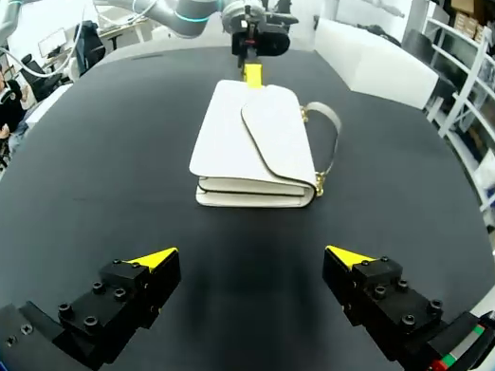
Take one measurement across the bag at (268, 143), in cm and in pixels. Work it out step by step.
Real span: about 12.8 cm
Endpoints: (195, 142), (310, 145)
Span in pixels = sqrt((310 - 195)^2 + (145 - 142)^2) = 115 px
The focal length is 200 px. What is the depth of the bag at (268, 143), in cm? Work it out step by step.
Depth = focal length * real span / span in pixels = 200 * 12.8 / 115 = 22.3 cm
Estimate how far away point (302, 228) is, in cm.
22.1
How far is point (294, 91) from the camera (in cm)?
41.1
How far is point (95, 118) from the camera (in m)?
0.34
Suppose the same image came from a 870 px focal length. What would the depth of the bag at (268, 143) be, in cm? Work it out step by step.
Depth = focal length * real span / span in pixels = 870 * 12.8 / 115 = 96.8 cm
